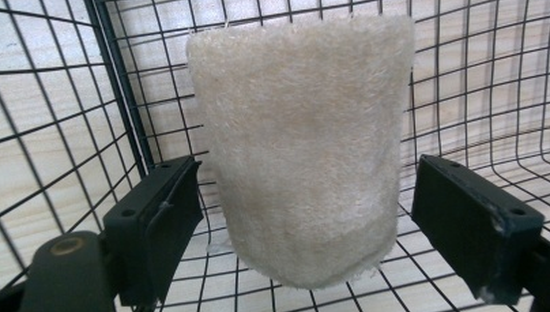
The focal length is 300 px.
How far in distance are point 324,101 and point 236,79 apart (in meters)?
0.022

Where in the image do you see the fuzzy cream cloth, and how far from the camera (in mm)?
(298, 147), 72 mm

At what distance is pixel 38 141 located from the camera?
12.5 centimetres

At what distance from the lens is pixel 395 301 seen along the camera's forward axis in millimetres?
174

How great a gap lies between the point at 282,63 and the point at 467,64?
0.113 metres

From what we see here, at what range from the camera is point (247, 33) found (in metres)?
0.068

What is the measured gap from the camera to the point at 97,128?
125 millimetres

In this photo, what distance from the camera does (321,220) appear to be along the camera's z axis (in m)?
0.079

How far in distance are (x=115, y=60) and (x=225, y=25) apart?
4.5 cm

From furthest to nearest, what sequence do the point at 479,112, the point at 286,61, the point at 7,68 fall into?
the point at 479,112
the point at 7,68
the point at 286,61

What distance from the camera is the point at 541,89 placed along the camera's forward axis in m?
0.140

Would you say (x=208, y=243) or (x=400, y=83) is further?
(x=208, y=243)

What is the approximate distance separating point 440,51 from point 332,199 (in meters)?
0.100

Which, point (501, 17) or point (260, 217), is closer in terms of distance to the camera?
point (260, 217)

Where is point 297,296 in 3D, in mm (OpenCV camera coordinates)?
(13, 78, 165)

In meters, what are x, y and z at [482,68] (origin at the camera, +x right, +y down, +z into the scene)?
(0.097, -0.041, 0.135)

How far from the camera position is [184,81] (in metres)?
0.123

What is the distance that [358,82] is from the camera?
6.5cm
